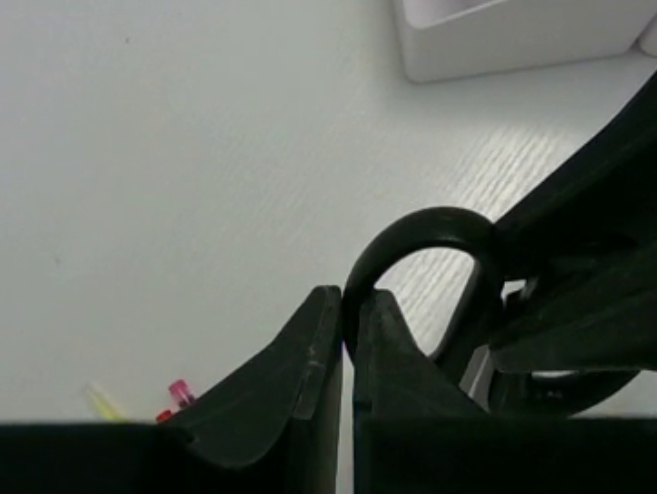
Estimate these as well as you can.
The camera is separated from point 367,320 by 12.6 cm.
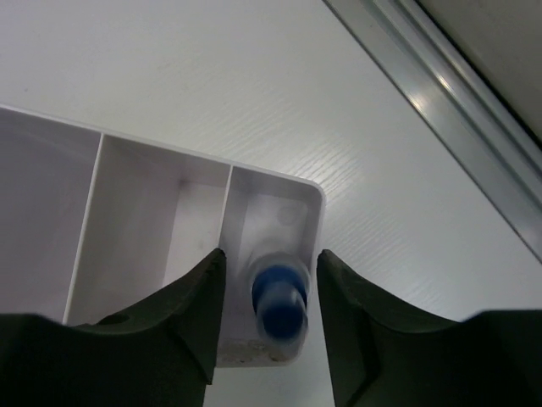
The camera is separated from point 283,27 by 25.2 cm.
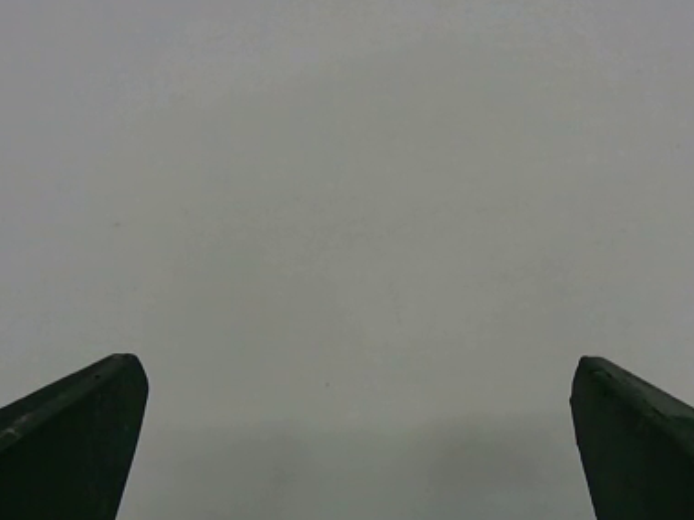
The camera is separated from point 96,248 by 32.5 cm.
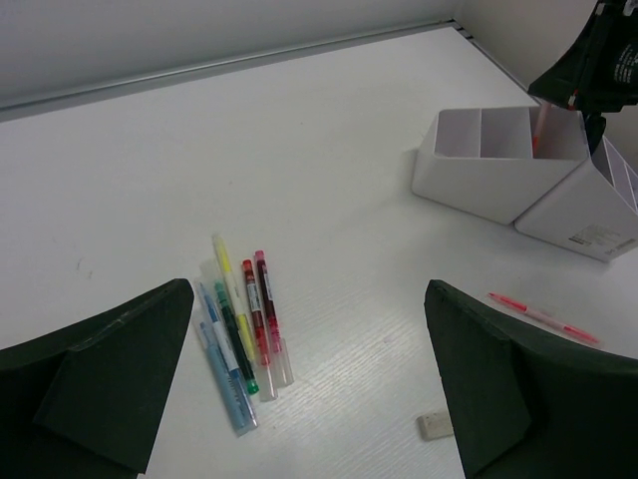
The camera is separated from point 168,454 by 31.1 cm.
